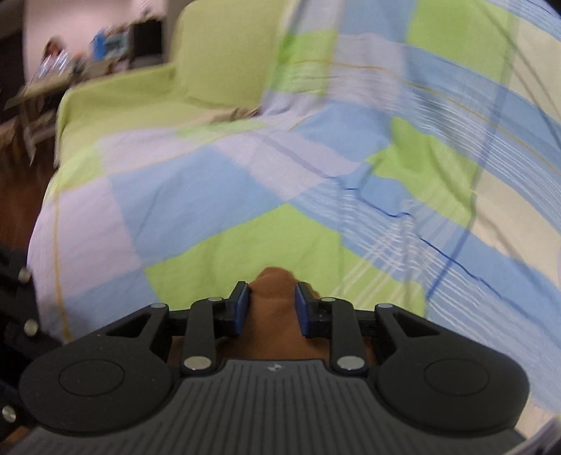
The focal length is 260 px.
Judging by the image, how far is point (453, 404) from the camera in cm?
3.7

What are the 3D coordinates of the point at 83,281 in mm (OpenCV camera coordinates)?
(-134, 37, 143)

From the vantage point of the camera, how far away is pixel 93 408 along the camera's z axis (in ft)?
0.111

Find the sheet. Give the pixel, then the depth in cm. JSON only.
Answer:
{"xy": [210, 210], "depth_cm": 22.3}

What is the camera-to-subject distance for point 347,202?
0.244 metres

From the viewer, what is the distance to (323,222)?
21.8 cm

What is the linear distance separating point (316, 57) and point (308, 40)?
5.0 cm

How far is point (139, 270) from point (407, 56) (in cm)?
45.0

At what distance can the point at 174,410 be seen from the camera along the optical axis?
4.1 cm

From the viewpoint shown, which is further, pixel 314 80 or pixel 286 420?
pixel 314 80

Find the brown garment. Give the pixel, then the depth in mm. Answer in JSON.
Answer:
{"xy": [274, 315], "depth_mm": 118}

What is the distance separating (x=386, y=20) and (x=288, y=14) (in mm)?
241

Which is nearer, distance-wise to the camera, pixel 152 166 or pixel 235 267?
pixel 235 267

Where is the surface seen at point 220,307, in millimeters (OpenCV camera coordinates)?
(-21, 30, 95)

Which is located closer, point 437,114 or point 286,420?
point 286,420

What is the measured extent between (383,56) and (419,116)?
124 millimetres

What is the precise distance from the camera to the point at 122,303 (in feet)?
0.454

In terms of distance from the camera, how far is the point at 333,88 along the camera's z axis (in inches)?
16.68

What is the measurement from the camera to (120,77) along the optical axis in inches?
31.40

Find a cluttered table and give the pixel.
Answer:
(53,70)
